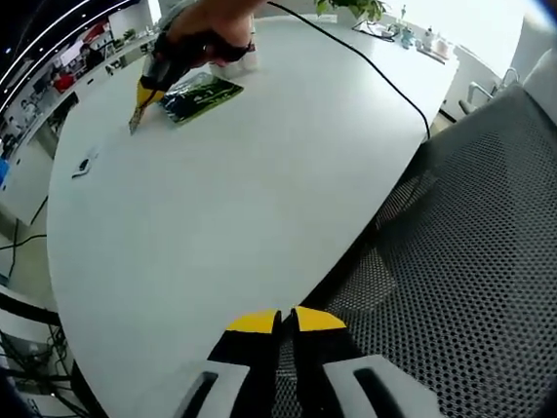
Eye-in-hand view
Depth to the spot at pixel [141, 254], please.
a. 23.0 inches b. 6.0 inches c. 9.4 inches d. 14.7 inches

b. 6.0 inches

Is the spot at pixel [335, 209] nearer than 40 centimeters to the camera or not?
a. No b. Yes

b. Yes

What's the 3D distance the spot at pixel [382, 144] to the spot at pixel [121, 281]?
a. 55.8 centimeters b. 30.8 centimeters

b. 30.8 centimeters

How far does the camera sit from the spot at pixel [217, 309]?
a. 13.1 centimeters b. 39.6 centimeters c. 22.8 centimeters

a. 13.1 centimeters

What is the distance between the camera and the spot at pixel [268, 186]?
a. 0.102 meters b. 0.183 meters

b. 0.183 meters

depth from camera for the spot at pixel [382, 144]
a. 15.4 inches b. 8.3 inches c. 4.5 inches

b. 8.3 inches

